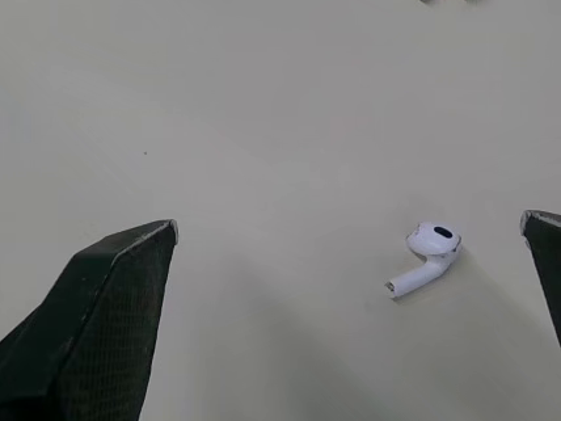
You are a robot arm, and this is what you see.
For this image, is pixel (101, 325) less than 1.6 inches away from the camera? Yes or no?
No
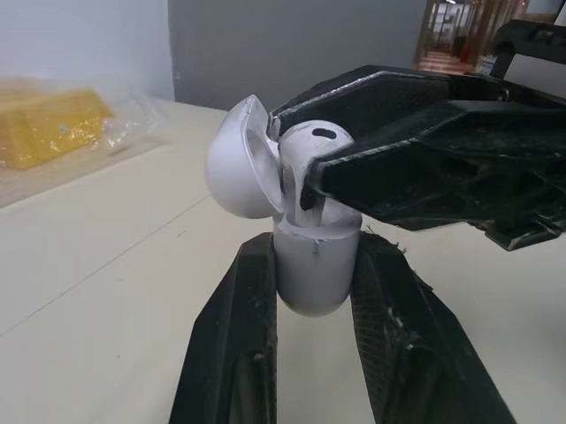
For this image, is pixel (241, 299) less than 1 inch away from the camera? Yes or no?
No
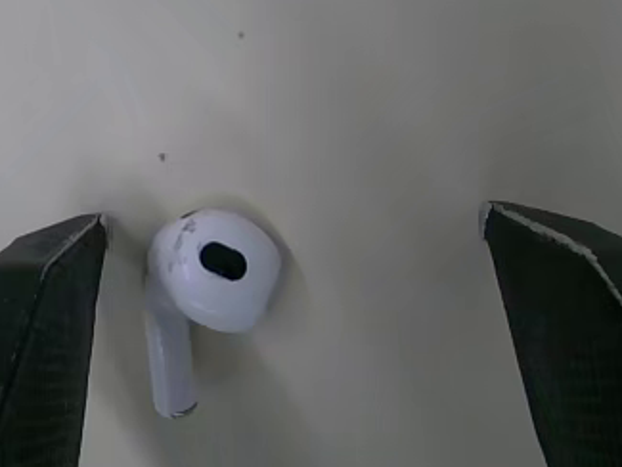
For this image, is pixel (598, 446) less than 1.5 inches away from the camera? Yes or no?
No
